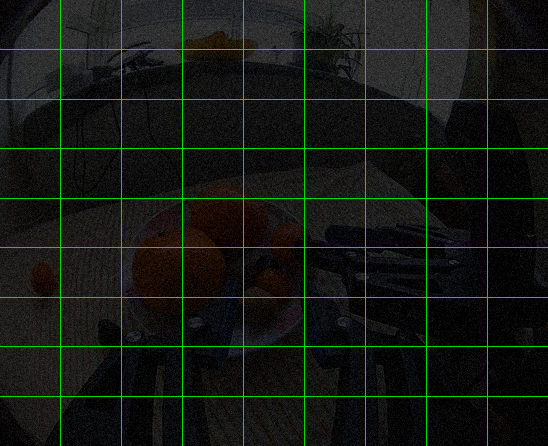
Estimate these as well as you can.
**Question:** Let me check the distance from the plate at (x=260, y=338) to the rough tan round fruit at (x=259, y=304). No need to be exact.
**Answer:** about 24 millimeters

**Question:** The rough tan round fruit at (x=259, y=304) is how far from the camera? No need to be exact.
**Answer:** about 138 millimeters

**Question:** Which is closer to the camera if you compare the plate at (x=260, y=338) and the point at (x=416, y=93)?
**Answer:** the plate at (x=260, y=338)

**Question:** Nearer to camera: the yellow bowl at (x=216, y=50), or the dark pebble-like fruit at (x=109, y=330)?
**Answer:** the dark pebble-like fruit

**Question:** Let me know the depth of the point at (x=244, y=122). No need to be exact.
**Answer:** about 404 millimeters

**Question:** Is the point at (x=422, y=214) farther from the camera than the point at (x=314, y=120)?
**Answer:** no

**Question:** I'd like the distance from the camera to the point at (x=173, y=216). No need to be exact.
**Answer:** about 211 millimeters

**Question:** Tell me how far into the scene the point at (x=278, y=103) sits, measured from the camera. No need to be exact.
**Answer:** about 402 millimeters

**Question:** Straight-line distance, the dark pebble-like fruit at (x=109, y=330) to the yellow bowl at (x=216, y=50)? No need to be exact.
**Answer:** about 451 millimeters

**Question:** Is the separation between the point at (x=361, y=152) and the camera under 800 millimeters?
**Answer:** yes

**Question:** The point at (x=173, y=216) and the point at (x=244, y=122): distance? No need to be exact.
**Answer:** about 289 millimeters

